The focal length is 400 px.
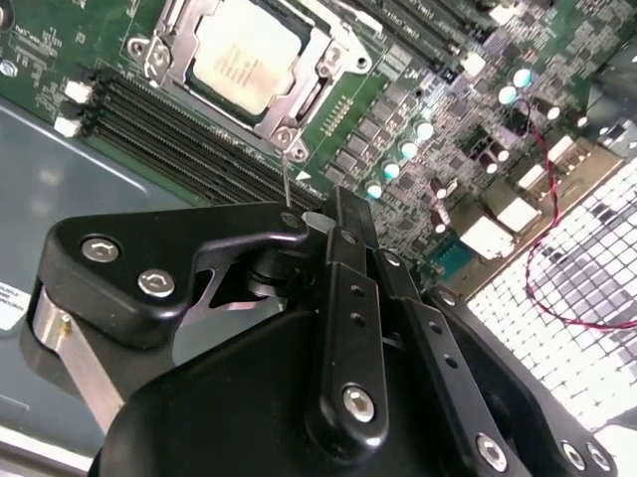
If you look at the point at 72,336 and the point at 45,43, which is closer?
the point at 72,336

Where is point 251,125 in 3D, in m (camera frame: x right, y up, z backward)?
(-0.033, 0.057, -0.201)

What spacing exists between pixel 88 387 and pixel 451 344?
0.239 ft

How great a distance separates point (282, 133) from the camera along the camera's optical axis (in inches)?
7.99

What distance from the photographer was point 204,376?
0.062 metres

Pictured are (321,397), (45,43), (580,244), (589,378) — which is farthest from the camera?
(45,43)

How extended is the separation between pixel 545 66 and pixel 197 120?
17.4cm

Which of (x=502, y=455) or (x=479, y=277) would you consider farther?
(x=479, y=277)

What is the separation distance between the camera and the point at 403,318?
0.310 ft

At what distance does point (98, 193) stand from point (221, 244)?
0.142 meters

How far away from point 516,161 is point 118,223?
199 millimetres

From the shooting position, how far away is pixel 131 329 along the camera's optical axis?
0.222 ft

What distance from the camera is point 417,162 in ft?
0.701

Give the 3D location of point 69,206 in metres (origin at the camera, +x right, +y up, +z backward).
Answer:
(-0.115, 0.014, -0.182)

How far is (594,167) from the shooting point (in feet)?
0.600

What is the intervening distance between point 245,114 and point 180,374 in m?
0.161

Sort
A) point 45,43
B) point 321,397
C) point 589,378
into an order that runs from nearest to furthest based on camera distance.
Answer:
point 321,397, point 589,378, point 45,43

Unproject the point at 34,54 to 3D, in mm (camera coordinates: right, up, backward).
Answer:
(-141, 91, -195)

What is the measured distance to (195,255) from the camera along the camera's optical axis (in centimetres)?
8.4

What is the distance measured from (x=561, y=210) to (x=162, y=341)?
0.189m

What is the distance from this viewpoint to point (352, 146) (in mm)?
204

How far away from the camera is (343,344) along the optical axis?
0.073m

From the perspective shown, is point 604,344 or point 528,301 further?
point 528,301
